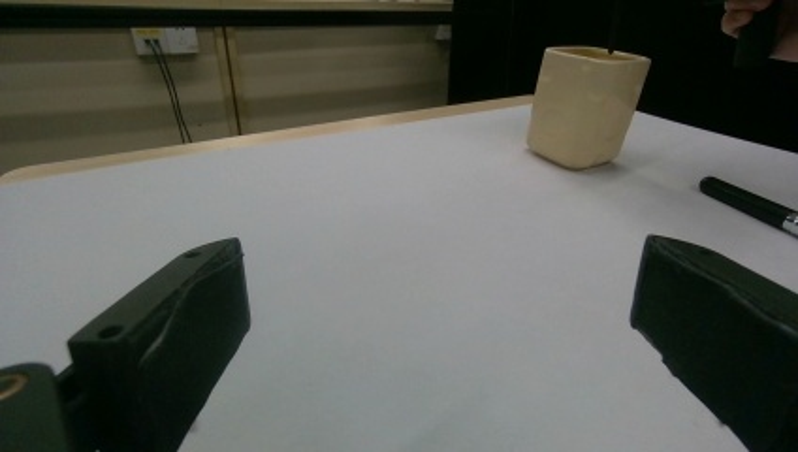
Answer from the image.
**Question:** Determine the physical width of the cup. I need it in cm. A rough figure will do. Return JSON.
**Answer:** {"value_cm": 10}

